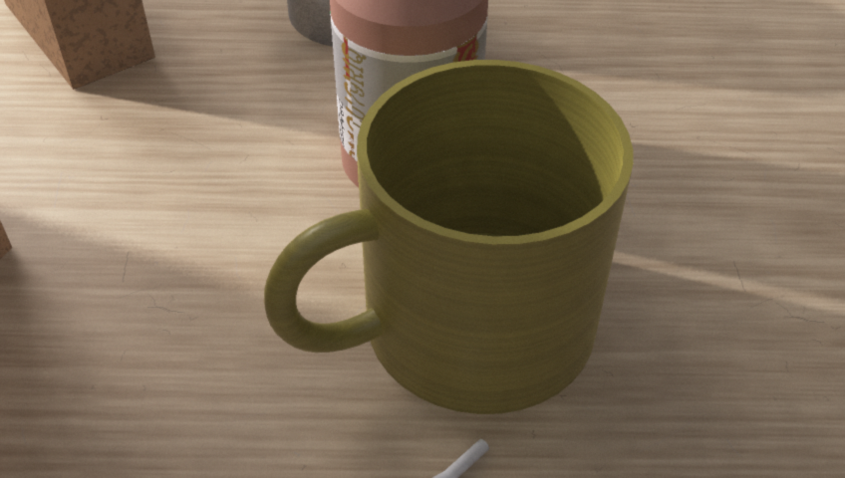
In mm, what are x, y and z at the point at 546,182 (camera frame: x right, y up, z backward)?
(45, 20, -358)

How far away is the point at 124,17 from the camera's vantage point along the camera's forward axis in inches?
17.62

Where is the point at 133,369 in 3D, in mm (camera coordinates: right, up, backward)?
(-102, -46, -348)

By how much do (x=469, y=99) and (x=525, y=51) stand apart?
14.8 cm

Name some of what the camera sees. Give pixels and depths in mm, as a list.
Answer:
- mug (461,287): 289 mm

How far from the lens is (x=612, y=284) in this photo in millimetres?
376

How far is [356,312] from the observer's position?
0.37 meters

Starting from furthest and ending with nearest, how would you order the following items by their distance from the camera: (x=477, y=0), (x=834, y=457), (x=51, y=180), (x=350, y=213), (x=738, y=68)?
(x=738, y=68)
(x=51, y=180)
(x=477, y=0)
(x=834, y=457)
(x=350, y=213)

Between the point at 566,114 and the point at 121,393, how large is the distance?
180 mm

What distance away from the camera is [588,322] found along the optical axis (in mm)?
325

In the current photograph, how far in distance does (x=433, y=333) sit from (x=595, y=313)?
5.6cm

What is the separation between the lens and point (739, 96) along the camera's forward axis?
45.4cm

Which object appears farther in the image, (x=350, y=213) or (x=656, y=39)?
(x=656, y=39)

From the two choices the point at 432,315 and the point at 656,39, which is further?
the point at 656,39

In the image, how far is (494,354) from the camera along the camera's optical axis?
0.31m

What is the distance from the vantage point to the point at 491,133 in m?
0.35

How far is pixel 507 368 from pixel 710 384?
3.10 inches

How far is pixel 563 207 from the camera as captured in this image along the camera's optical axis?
1.179ft
